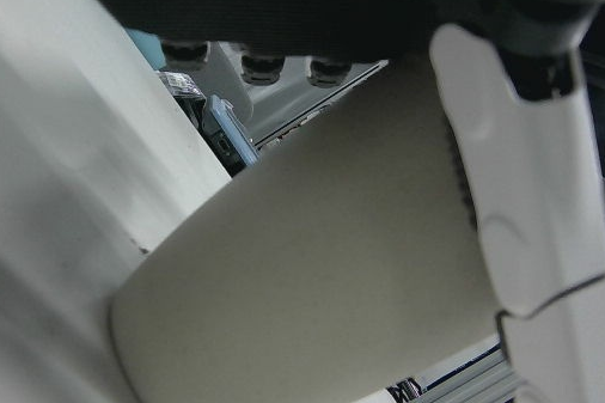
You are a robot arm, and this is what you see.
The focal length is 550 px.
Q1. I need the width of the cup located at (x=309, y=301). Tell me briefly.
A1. Something like 5.9 centimetres.

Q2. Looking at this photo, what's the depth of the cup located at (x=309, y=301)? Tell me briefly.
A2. Somewhere near 11.4 centimetres.

